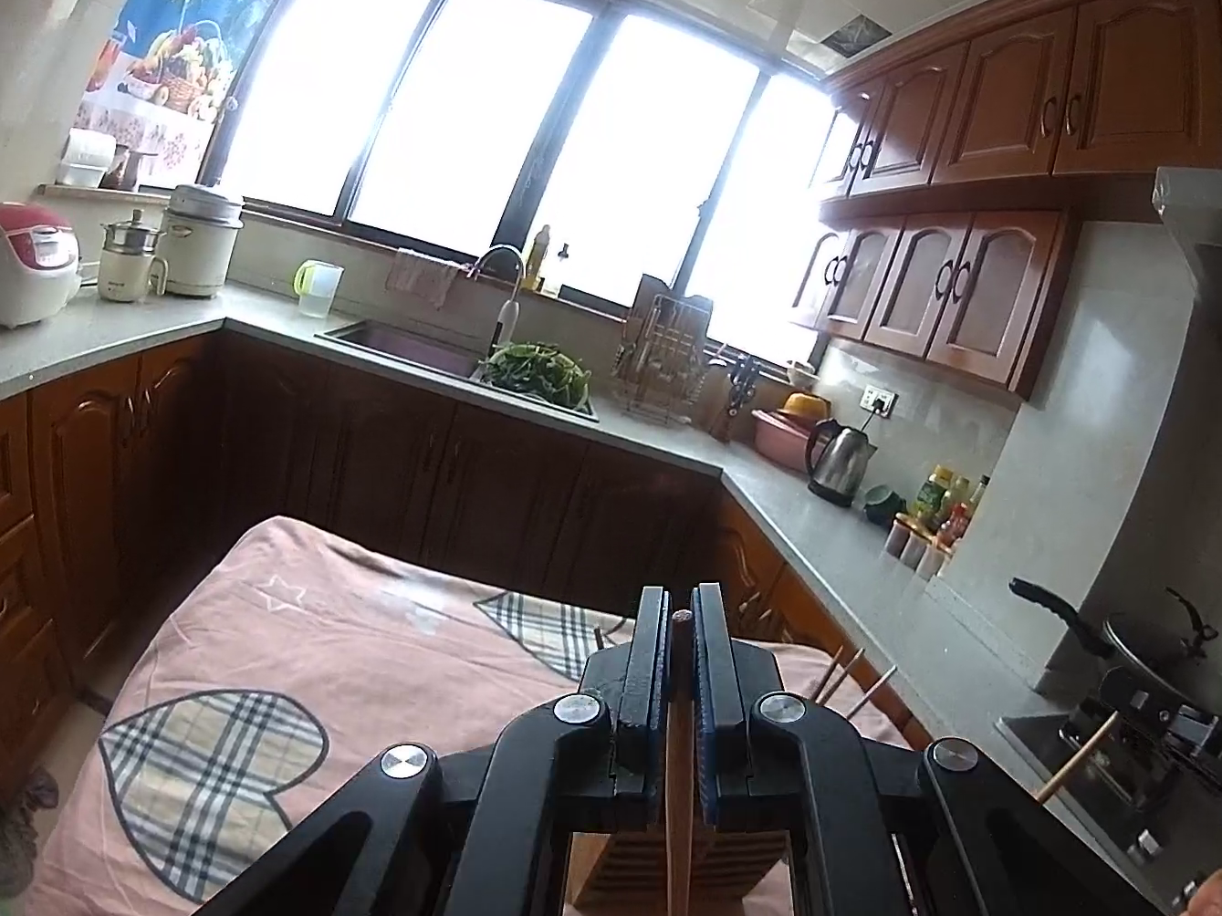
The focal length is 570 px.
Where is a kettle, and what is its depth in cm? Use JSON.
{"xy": [840, 463], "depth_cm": 160.7}
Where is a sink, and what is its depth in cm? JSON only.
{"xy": [410, 344], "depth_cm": 155.3}
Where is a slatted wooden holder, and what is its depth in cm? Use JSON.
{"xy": [611, 864], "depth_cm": 28.3}
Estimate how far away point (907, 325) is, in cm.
135.0
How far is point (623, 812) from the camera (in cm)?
6.5
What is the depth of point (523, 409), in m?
1.336
